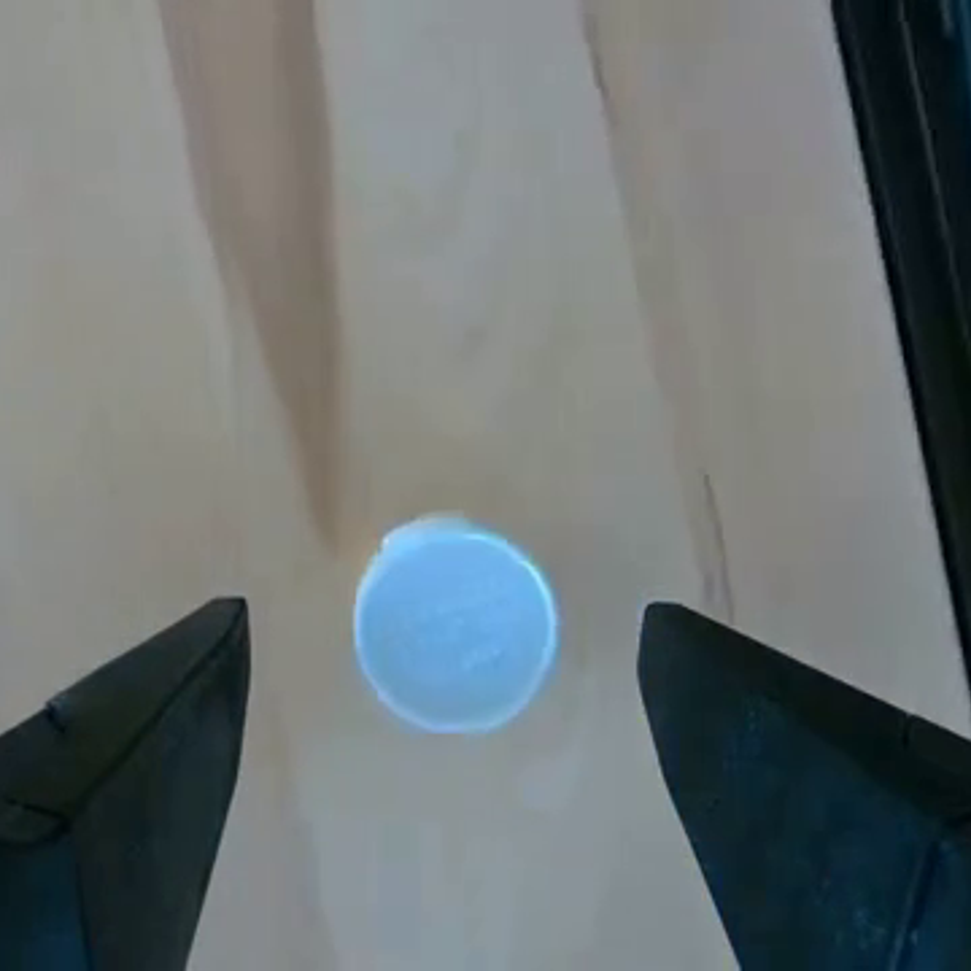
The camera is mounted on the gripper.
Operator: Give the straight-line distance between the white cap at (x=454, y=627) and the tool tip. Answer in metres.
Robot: About 0.004 m from the white cap at (x=454, y=627).
